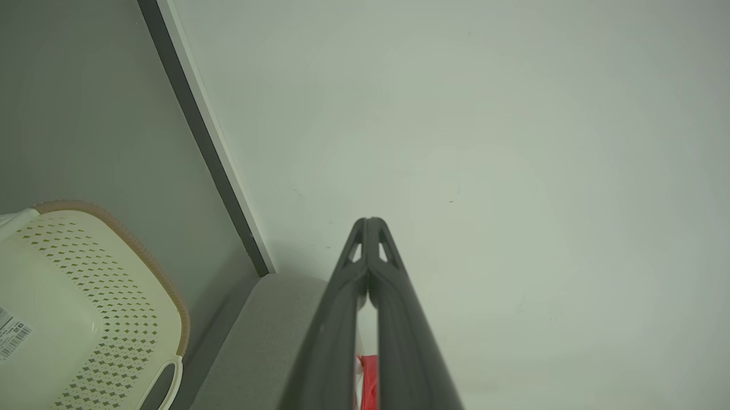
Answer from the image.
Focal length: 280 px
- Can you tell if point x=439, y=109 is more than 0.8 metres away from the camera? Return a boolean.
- false
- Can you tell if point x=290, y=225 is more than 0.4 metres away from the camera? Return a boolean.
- true
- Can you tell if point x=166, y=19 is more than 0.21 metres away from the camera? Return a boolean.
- true
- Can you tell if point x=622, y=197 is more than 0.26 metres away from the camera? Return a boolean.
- true
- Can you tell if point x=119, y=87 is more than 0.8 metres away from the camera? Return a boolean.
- false
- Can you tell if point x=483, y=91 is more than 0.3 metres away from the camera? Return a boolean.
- true
